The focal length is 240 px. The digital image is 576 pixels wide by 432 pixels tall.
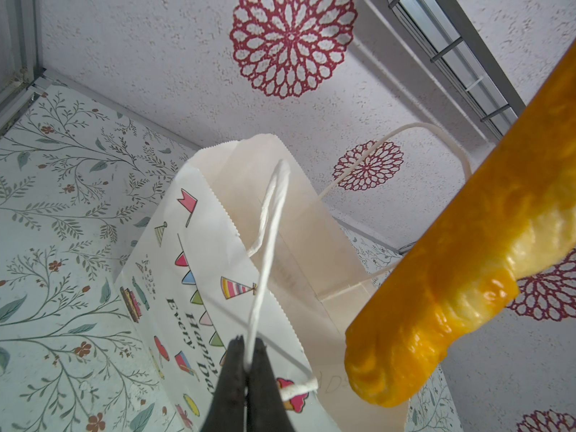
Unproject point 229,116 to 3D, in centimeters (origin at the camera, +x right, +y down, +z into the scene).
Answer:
(-13.2, -20.8, 51.8)

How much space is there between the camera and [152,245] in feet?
0.604

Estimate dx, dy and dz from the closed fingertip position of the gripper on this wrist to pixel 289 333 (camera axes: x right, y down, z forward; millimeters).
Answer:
(17, 6, 33)

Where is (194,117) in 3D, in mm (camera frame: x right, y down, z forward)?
(-208, -206, 507)

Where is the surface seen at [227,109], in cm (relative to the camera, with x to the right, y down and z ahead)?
(-13.4, -21.6, 50.7)

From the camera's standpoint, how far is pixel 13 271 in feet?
0.773

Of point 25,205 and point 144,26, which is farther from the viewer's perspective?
point 144,26

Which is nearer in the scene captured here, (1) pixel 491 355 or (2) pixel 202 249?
(2) pixel 202 249

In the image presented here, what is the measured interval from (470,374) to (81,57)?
1215mm

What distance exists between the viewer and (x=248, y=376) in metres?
0.076

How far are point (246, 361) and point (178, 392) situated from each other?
25.7cm

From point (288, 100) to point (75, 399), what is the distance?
556 mm

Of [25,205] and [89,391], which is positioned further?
[25,205]

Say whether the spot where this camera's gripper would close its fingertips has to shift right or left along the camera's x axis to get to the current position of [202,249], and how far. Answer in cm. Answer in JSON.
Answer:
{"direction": "left", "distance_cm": 3.8}

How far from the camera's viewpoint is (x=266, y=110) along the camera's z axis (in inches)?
20.53

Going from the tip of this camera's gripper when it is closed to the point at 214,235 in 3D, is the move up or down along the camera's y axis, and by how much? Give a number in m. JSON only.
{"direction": "up", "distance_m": 0.039}

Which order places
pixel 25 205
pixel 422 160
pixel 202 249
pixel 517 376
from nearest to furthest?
pixel 202 249 < pixel 25 205 < pixel 422 160 < pixel 517 376

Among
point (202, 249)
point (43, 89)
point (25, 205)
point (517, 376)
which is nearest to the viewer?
point (202, 249)

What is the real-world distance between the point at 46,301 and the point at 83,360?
81 mm

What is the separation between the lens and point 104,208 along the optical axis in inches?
13.32

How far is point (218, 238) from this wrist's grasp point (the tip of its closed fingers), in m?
0.064

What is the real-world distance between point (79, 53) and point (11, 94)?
132mm

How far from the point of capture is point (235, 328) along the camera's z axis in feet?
0.485

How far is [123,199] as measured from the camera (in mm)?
365

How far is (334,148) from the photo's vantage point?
627 millimetres

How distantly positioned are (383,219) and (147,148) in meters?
0.751

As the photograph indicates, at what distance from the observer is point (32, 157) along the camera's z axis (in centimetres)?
29.7
